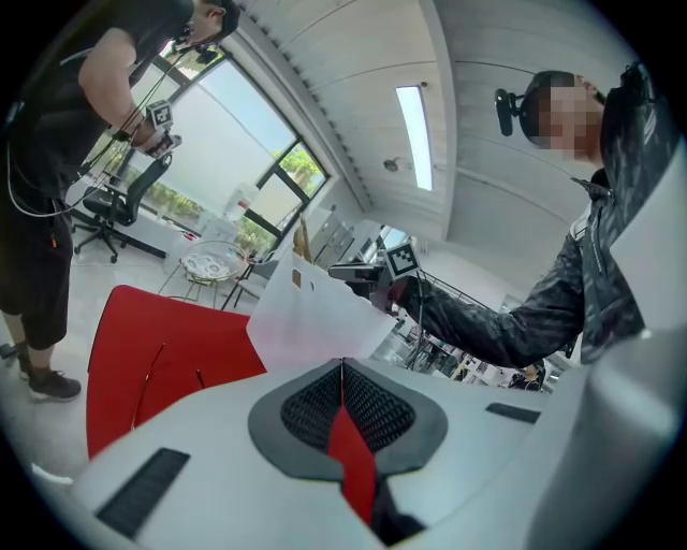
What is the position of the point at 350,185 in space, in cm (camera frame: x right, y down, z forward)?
(13.4, -188.9, 305.5)

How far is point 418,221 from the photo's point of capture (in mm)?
3082

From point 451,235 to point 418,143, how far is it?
2.07 m

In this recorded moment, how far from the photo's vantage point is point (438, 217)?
8.685 feet

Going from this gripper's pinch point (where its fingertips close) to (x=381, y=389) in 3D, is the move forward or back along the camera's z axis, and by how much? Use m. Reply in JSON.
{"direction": "back", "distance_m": 0.032}

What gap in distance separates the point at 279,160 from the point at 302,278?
2.86 m

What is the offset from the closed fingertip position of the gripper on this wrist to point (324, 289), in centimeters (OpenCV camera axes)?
(-4.1, -3.3, 16.3)

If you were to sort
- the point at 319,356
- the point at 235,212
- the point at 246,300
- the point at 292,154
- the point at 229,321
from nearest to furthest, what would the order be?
the point at 319,356, the point at 229,321, the point at 235,212, the point at 246,300, the point at 292,154

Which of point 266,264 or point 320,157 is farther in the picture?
point 320,157

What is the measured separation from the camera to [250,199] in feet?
5.68

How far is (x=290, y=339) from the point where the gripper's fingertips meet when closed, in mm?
204

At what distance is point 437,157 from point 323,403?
250.7cm

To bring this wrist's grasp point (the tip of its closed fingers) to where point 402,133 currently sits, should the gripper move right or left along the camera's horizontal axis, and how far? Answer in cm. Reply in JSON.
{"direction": "right", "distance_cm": 72.7}

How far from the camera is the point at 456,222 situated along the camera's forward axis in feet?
7.94

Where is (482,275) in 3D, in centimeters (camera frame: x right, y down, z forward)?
(466.7, -7.3, 451.0)

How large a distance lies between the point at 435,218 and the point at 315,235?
225.1cm

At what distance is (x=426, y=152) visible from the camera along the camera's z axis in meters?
1.31

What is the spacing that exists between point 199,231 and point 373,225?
3895 millimetres

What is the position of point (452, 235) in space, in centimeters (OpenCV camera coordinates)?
(209.4, -81.1, 275.1)

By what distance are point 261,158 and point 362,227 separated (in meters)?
2.71

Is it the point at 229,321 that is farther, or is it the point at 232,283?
the point at 232,283

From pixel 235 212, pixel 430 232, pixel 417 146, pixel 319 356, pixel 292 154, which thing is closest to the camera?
pixel 319 356

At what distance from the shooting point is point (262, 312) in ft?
1.09

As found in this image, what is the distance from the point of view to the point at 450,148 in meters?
1.22

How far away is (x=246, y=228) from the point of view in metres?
2.49

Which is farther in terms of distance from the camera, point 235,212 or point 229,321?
point 235,212

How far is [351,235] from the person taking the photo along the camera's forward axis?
10.598ft
